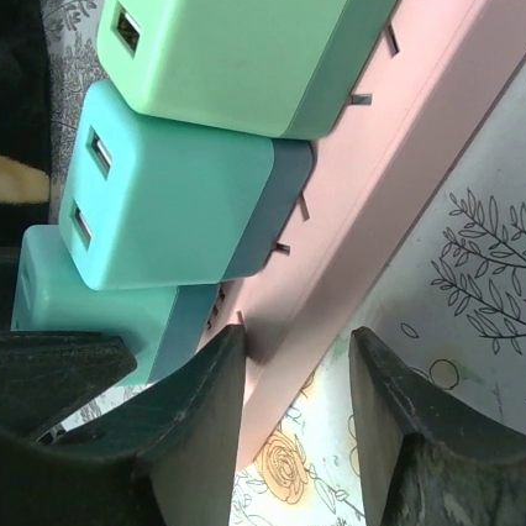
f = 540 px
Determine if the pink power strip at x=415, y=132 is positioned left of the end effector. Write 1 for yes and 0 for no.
0
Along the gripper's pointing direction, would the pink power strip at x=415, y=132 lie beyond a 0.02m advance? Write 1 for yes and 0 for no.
0
